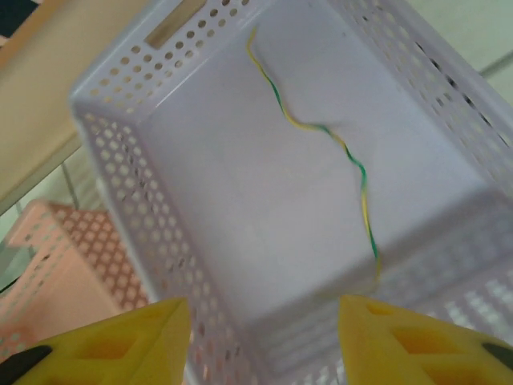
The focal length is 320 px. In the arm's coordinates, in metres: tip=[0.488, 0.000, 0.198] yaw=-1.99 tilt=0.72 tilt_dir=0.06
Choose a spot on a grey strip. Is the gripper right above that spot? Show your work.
Grey strip: pixel (498, 68)
Spot straight below the gripper: (346, 268)
Error right in the picture ≈ 0.122 m
Error up in the picture ≈ 0.151 m
Picture right, in the arm's axes = (cos(yaw), sin(yaw)) = (cos(-1.99), sin(-1.99)) = (-0.407, -0.913)
Picture up, in the arm's axes = (-sin(yaw), cos(yaw)) = (0.913, -0.407)
Move = error right × picture right + error up × picture up = 0.122 × (-0.407, -0.913) + 0.151 × (0.913, -0.407) = (0.088, -0.173) m
New position = tip + move = (0.488, 0.000) + (0.088, -0.173) = (0.576, -0.173) m
Length of the move = √(0.088² + (-0.173)²) = 0.194 m
Lined up (within 0.02 m)? 0.194 ≥ 0.02, so no
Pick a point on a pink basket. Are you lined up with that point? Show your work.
Pink basket: pixel (78, 281)
Spot straight below the gripper: (346, 268)
Error right in the picture ≈ -0.309 m
Error up in the picture ≈ -0.017 m
Picture right, in the arm's axes = (cos(yaw), sin(yaw)) = (cos(-1.99), sin(-1.99)) = (-0.407, -0.913)
Picture up, in the arm's axes = (-sin(yaw), cos(yaw)) = (0.913, -0.407)
Move = error right × picture right + error up × picture up = -0.309 × (-0.407, -0.913) + (-0.017) × (0.913, -0.407) = (0.110, 0.289) m
New position = tip + move = (0.488, 0.000) + (0.110, 0.289) = (0.598, 0.289) m
Length of the move = √(0.110² + 0.289²) = 0.309 m
Lined up (within 0.02 m)? 0.309 ≥ 0.02, so no
